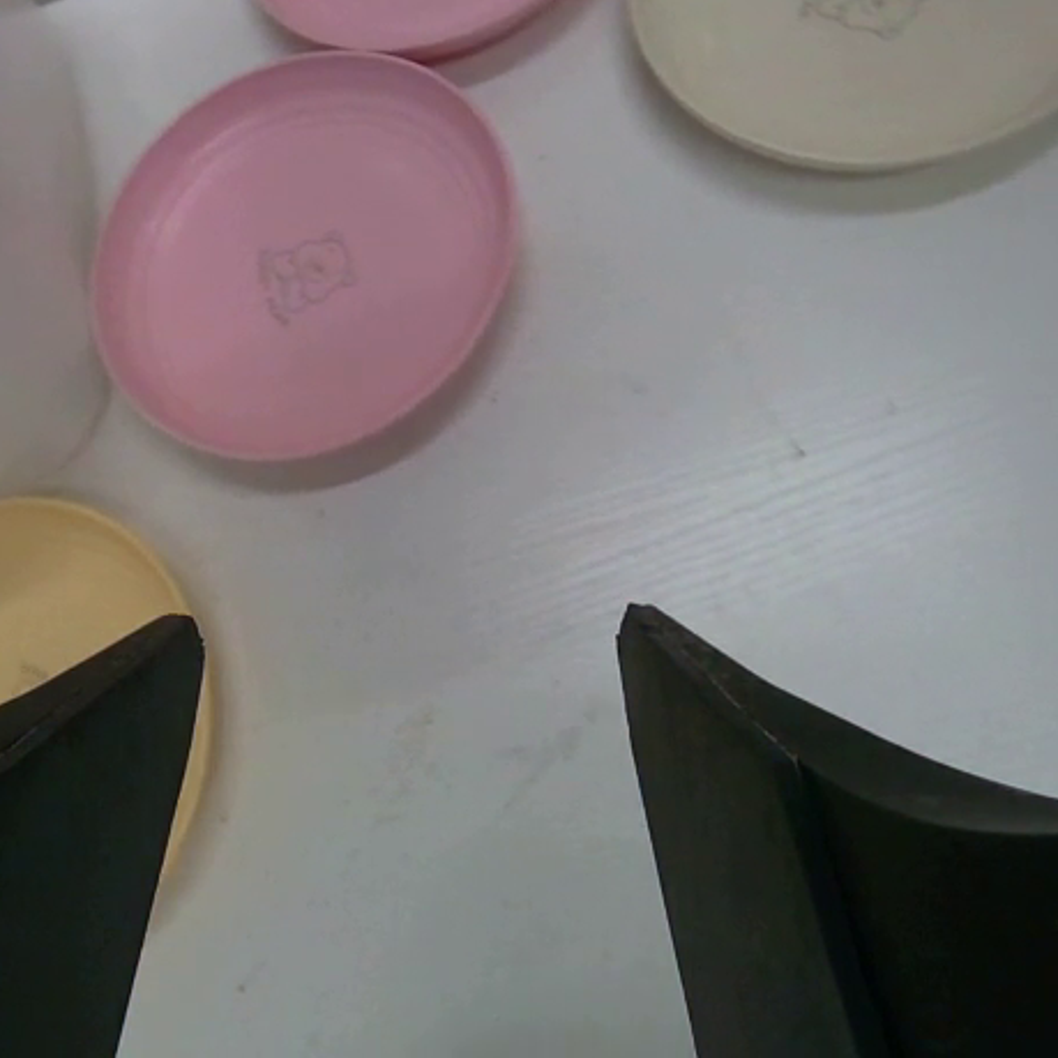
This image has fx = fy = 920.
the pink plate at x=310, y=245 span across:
199mm
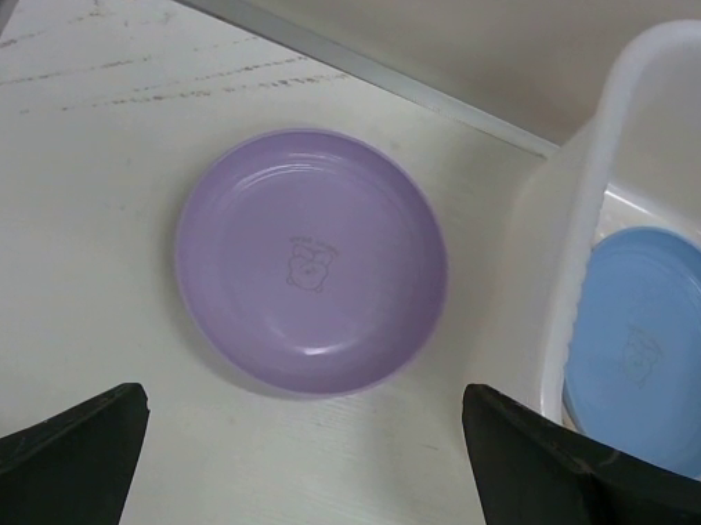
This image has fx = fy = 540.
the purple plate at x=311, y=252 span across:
198mm
